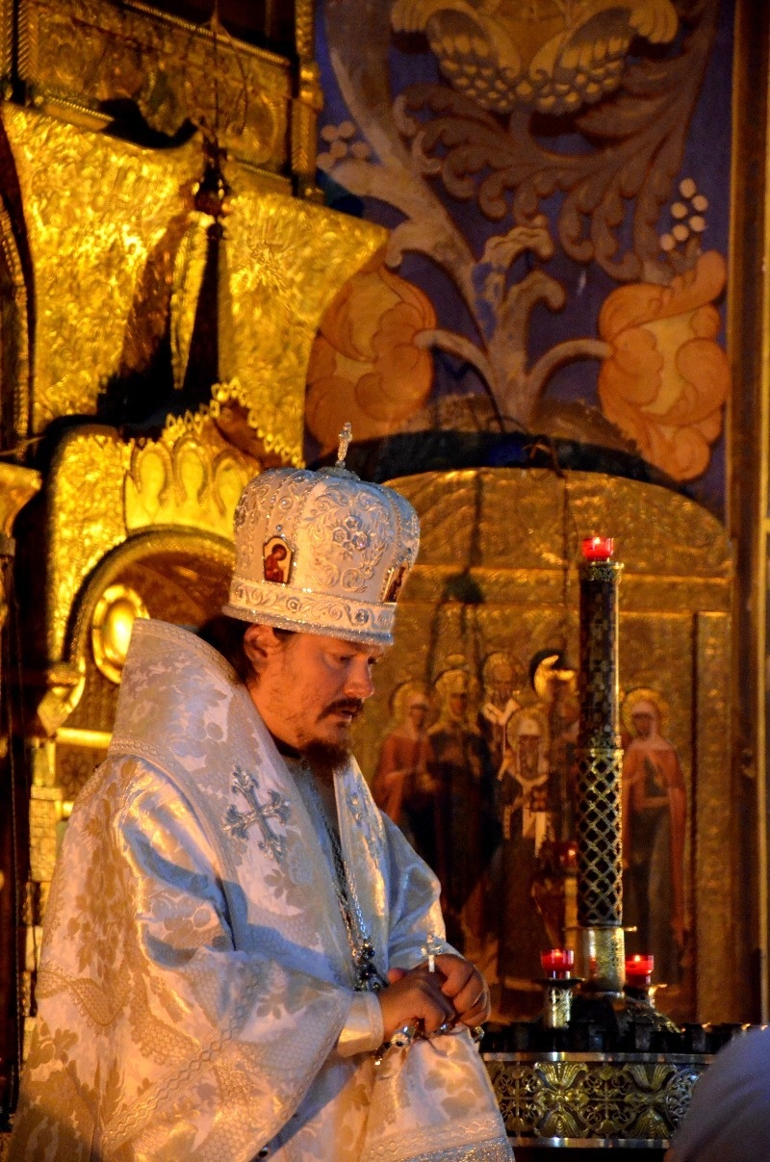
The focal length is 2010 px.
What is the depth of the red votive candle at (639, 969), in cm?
594.1
